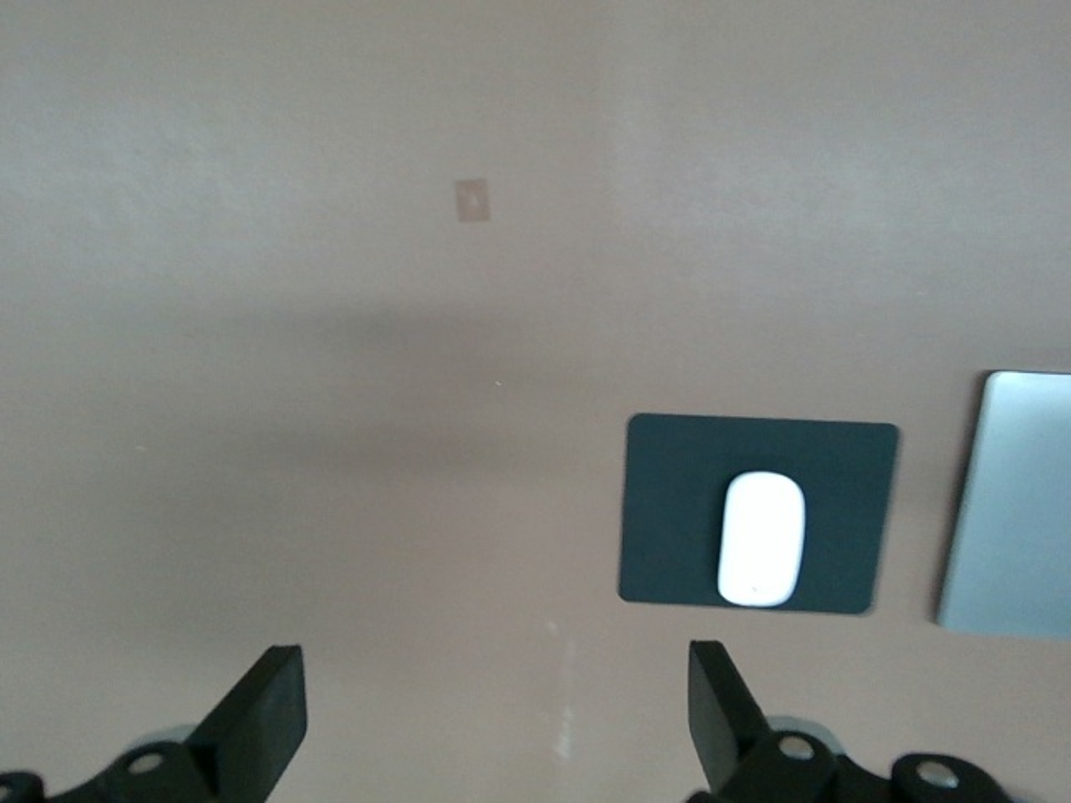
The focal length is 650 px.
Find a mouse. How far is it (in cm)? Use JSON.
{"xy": [763, 522], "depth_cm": 49.7}
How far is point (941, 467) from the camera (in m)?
0.490
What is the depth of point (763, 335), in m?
0.476
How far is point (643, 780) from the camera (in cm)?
58.3
